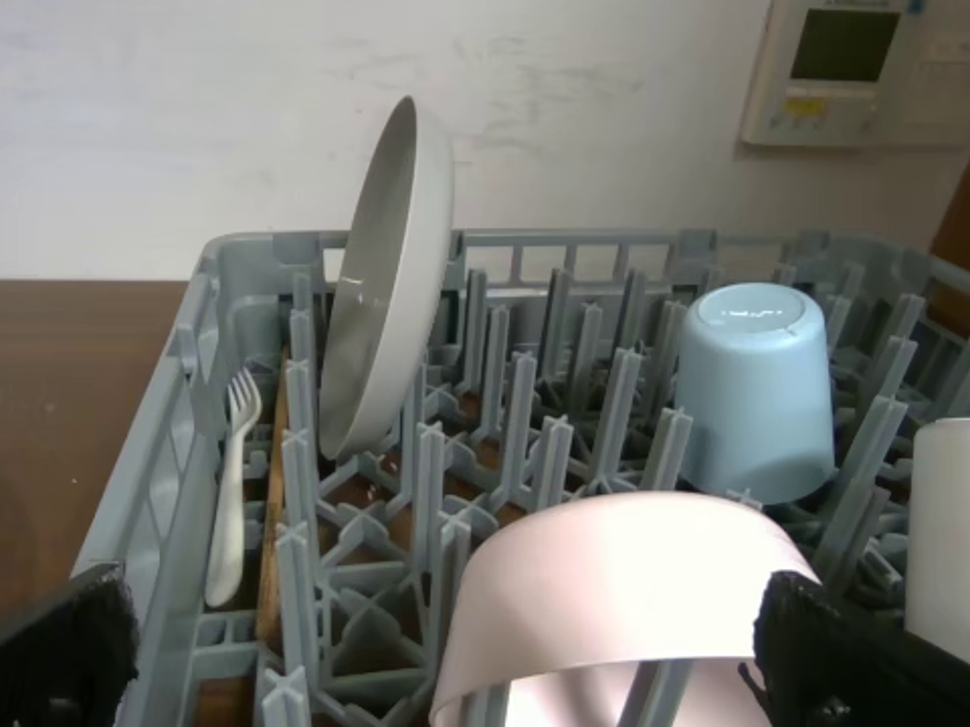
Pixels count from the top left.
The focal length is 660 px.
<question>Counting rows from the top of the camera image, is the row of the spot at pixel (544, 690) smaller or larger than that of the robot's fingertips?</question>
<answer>Larger</answer>
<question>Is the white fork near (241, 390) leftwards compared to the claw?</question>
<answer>Yes</answer>
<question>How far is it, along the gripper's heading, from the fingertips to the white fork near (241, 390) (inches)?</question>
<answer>10.8 in</answer>
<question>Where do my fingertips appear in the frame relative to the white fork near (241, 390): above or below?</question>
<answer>Below</answer>
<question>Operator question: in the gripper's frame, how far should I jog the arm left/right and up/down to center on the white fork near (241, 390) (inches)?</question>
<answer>4.8 in left; 4.2 in down</answer>
